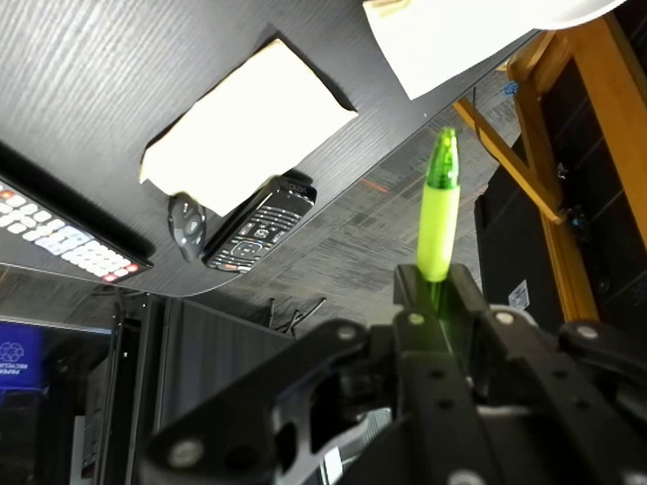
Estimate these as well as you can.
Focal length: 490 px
Question: How much distance separates the camera from the spot at (596, 159)?
Answer: Close to 1.07 meters.

Question: If you measured from the camera, would the spot at (236, 363) or the pen @ (438, 232) be closer?
Answer: Closer: the pen @ (438, 232)

Question: The spot at (285, 248) to the pen @ (438, 232), how far?
Answer: Around 1.97 meters, point to point.

Question: Is the spot at (139, 422) at less than 0.7 meters from the camera?
Answer: no

Question: Where along the depth axis is the spot at (28, 422), counting from the camera?
Answer: 2.38 meters from the camera.

